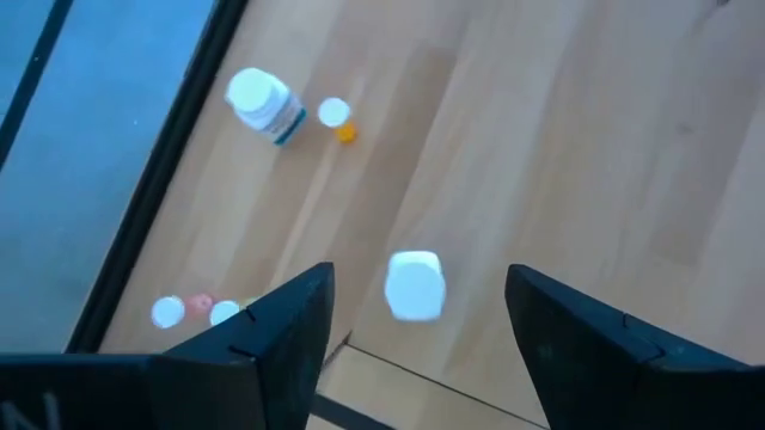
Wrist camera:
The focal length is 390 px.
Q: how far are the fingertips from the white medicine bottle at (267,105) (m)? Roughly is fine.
0.28 meters
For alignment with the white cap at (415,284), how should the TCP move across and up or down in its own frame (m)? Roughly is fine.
right 0.01 meters and down 0.07 meters
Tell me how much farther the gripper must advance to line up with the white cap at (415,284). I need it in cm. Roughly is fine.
13 centimeters
